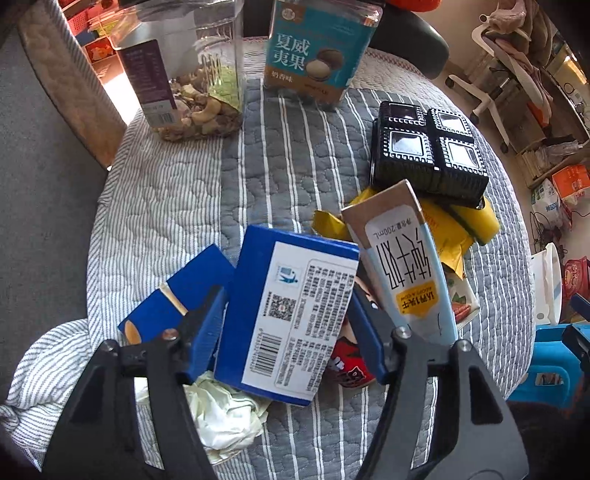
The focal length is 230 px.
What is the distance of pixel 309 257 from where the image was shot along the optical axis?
10.2 centimetres

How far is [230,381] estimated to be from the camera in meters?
0.102

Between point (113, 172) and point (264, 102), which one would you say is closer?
point (113, 172)

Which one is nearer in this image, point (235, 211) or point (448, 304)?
point (448, 304)

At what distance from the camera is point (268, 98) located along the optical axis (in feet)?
0.723

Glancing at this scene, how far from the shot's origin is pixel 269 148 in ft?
0.653

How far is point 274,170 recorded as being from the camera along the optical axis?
194mm

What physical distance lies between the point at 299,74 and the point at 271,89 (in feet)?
0.145

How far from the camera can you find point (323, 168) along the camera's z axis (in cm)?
20.2

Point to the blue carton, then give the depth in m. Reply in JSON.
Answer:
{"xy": [291, 321], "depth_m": 0.101}

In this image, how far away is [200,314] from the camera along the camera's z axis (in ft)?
0.294

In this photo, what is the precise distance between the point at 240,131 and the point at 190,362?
19.9 centimetres

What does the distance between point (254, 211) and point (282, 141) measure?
0.245ft

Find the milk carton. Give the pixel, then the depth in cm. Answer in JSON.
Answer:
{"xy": [406, 259], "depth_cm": 12.5}

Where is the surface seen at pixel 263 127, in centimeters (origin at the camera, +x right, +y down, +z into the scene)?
(-2.1, -10.2, 20.4)

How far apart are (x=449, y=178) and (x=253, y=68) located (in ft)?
0.839

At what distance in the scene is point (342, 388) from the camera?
5.75 inches

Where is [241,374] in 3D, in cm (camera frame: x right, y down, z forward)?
(-2.3, 7.5, 10.2)

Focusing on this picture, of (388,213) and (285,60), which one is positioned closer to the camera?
(388,213)
